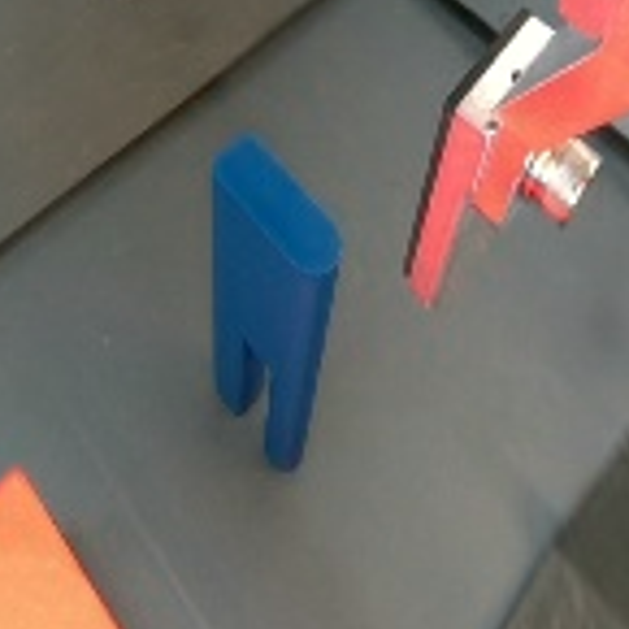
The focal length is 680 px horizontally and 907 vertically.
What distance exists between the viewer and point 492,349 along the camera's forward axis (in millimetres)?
285

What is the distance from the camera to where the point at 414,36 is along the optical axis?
354mm

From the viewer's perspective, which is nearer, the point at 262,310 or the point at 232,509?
the point at 262,310

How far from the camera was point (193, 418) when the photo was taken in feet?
0.84

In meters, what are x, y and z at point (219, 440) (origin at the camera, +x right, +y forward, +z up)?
(-0.036, 0.255, -0.035)

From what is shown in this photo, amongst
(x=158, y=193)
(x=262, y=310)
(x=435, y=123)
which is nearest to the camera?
(x=262, y=310)

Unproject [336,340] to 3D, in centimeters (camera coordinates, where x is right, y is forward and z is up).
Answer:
(0.8, 27.8, -0.7)

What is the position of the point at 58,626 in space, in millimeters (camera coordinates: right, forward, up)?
(-67, 176, -61)

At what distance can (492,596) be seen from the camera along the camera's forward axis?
246 millimetres

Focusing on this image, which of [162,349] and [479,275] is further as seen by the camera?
[479,275]

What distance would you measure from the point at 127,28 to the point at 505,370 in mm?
193

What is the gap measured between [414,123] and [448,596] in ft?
0.54

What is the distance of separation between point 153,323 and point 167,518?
60 mm

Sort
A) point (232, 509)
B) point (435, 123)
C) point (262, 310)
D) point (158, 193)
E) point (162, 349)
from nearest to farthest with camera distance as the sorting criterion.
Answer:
1. point (262, 310)
2. point (232, 509)
3. point (162, 349)
4. point (158, 193)
5. point (435, 123)

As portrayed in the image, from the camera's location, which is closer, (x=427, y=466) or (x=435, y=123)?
(x=427, y=466)

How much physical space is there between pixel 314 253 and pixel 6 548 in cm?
10.3

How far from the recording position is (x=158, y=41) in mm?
296

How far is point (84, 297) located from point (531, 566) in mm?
184

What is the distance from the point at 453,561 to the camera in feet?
0.82

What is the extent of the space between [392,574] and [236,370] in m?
0.07

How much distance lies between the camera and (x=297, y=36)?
1.130ft

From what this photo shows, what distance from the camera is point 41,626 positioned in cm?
17.6

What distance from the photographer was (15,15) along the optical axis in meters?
0.26
